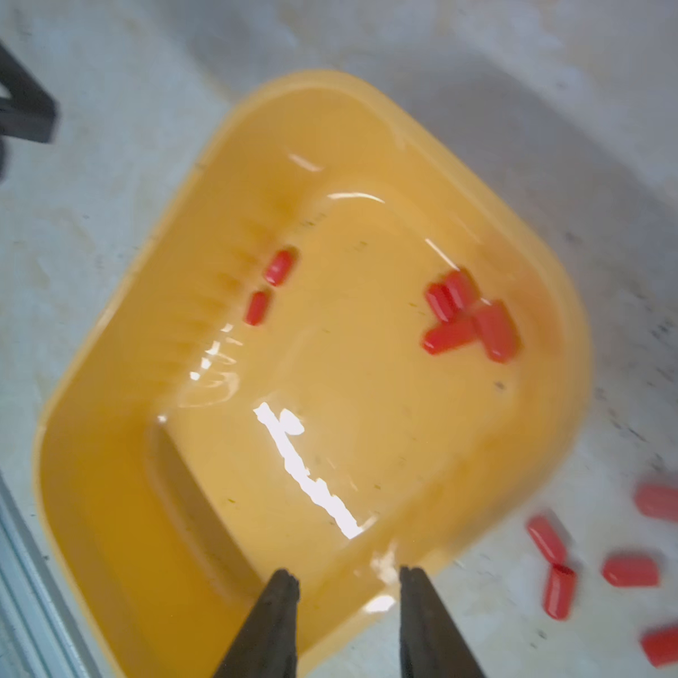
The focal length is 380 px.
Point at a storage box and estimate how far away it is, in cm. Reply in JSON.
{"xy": [90, 498], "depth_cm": 20.5}
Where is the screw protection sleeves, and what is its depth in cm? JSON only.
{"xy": [676, 503], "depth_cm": 14.4}
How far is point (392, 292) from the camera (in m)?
0.186
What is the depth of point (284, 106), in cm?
13.8
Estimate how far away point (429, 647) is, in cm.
6.7
